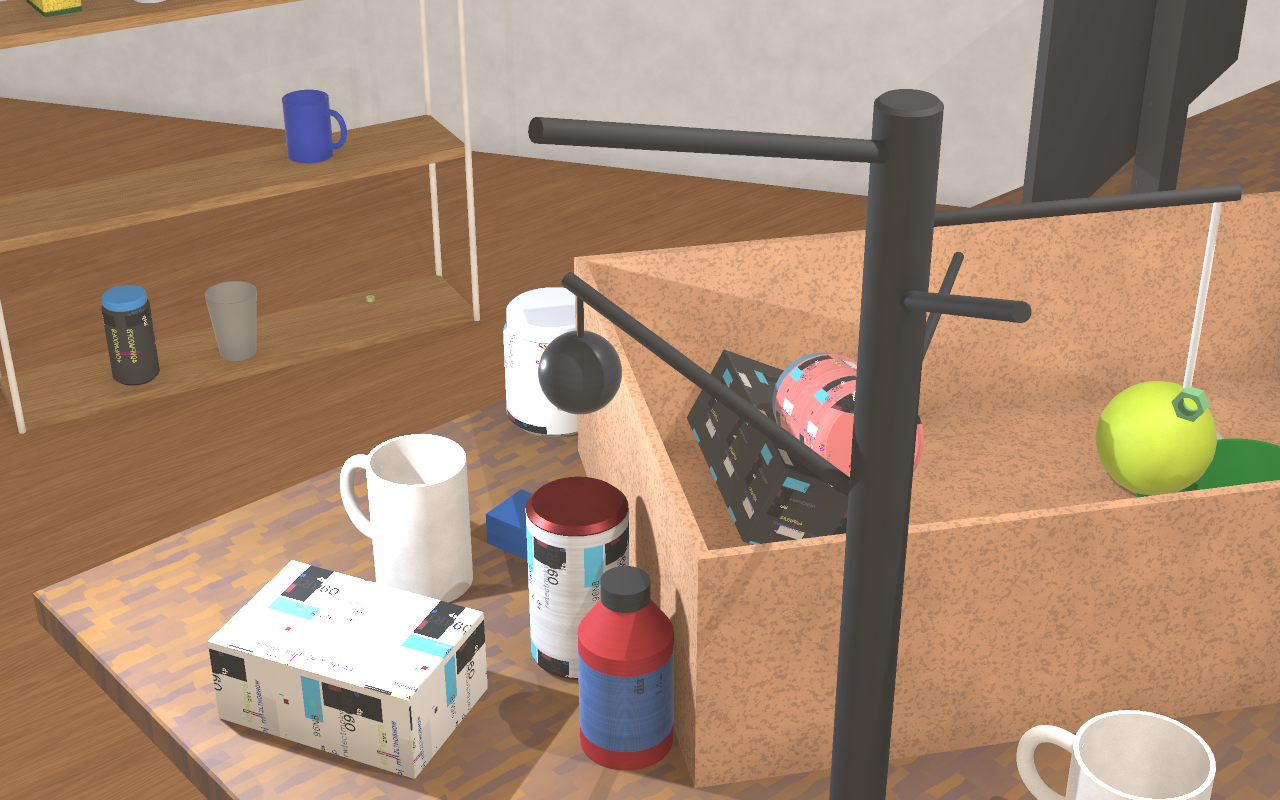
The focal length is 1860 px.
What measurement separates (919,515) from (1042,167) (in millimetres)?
295

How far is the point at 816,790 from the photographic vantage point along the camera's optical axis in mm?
1136

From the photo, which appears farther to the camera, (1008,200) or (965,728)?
(1008,200)

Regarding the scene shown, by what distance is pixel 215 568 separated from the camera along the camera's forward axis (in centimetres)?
133.9

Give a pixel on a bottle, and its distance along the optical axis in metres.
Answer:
(626, 674), 1.114 metres

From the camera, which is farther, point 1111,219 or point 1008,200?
point 1008,200

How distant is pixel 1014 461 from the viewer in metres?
1.455

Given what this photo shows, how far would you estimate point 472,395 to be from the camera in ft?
9.706

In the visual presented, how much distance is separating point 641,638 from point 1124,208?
45.5 cm

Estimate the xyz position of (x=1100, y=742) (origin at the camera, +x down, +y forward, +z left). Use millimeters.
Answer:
(198, 1078, -266)

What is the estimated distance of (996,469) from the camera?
144.5cm

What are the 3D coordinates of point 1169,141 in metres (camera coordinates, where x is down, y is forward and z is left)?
(-0.228, 1.643, -0.467)

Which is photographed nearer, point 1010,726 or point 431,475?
point 1010,726

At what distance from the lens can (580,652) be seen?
112.9 centimetres

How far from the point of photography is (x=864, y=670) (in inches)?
34.44

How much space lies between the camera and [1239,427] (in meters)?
1.499

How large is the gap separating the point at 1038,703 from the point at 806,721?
0.496 ft

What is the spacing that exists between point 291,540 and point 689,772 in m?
0.383
